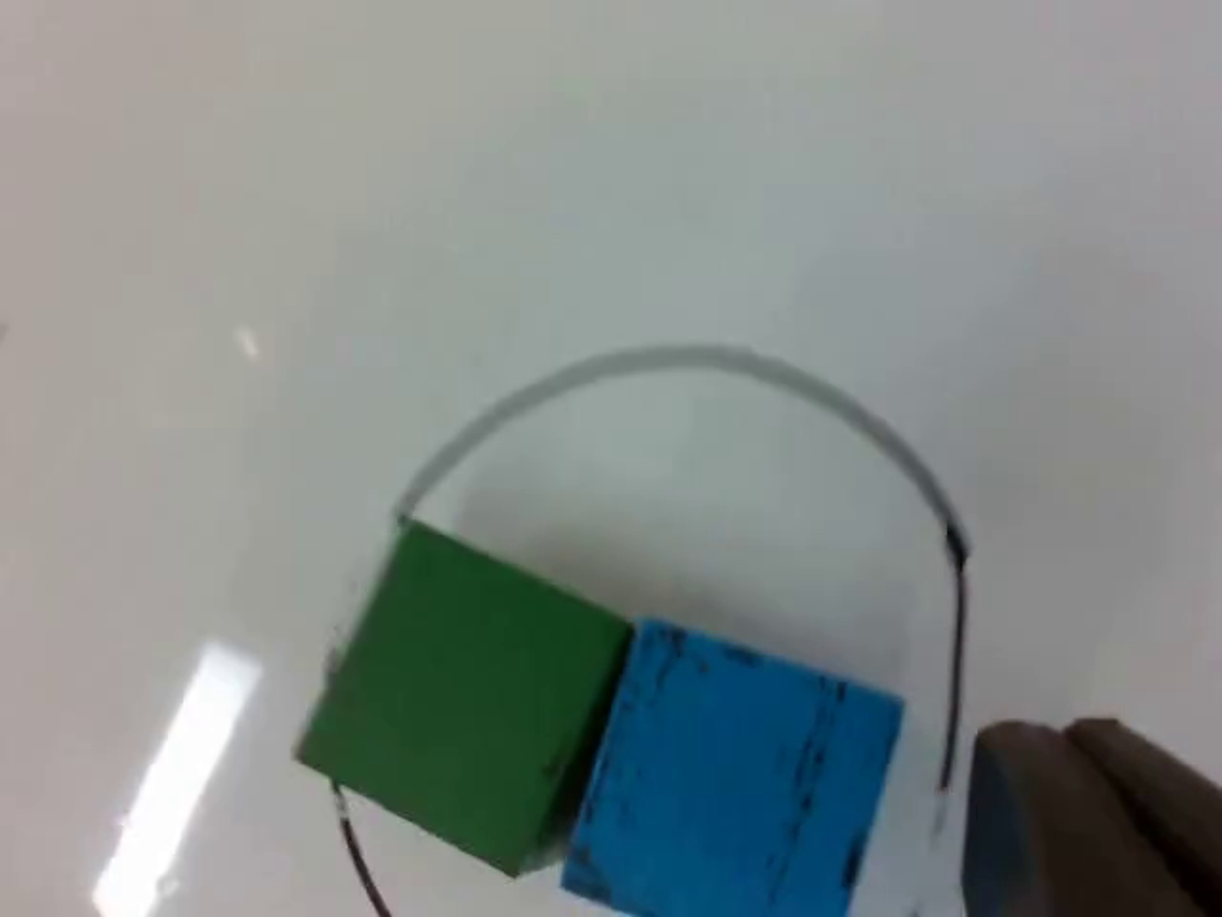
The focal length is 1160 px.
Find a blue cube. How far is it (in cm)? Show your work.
Position in the image: (736, 788)
Opposite edges: (599, 754), (868, 836)
Apparent size = √((868 - 599)² + (836 - 754)²) = 281 px
Real size ≈ 4.8 cm
Distance = focal length · real size / apparent size = 1160 · 4.8 / 281 = 19.8 cm
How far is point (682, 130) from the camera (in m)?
0.288
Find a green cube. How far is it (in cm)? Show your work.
Position in the image: (464, 705)
Opposite edges: (414, 821), (533, 577)
Apparent size = √((533 - 414)² + (821 - 577)²) = 271 px
Real size ≈ 4.9 cm
Distance = focal length · real size / apparent size = 1160 · 4.9 / 271 = 21.0 cm
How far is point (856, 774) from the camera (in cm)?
20.0
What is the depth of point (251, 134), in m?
0.311
